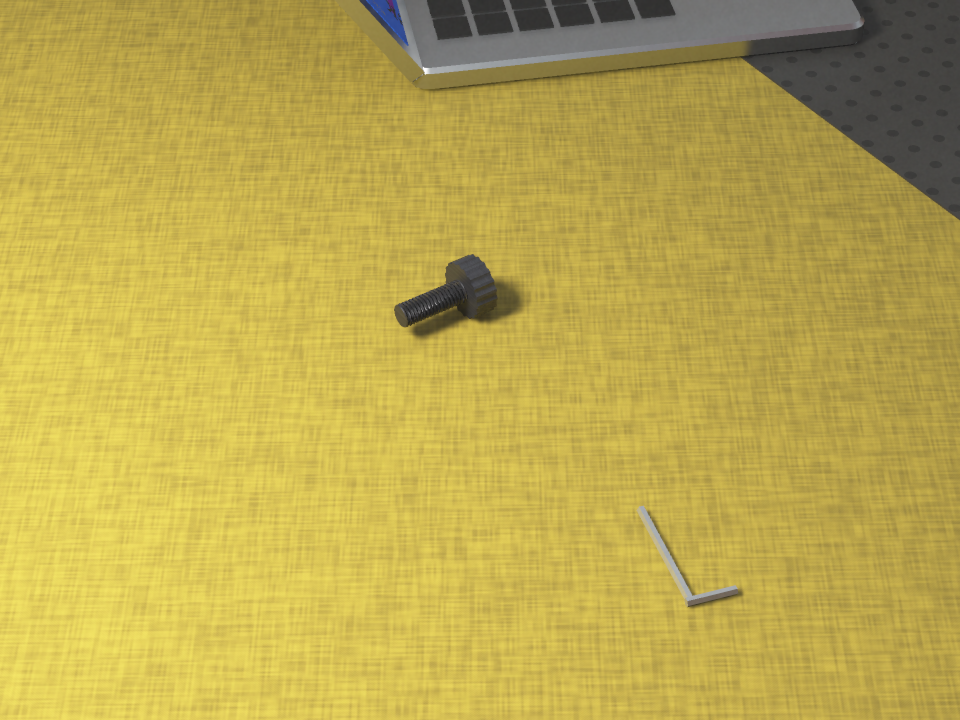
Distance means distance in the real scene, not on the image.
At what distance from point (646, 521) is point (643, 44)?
0.980ft

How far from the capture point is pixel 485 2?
1.074 meters

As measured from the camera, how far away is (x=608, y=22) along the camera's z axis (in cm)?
106.1

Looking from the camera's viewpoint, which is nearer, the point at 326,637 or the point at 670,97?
the point at 326,637

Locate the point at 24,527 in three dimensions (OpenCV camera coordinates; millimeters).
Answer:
(-164, 60, 832)

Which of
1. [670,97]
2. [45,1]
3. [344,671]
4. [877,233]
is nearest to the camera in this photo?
[344,671]

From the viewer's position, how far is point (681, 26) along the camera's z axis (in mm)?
1057

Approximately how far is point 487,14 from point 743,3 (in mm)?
119

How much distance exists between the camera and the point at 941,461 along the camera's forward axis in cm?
85.1

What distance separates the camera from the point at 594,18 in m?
1.064

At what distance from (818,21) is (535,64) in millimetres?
134

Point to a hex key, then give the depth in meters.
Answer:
(676, 571), 0.806 meters

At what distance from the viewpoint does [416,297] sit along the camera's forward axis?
2.971ft

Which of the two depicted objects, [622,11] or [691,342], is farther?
[622,11]

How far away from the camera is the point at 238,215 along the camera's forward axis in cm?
97.3

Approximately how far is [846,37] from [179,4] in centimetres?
31.6

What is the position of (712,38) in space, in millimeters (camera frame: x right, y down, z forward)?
(106, -146, 1049)

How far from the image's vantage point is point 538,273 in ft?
3.085
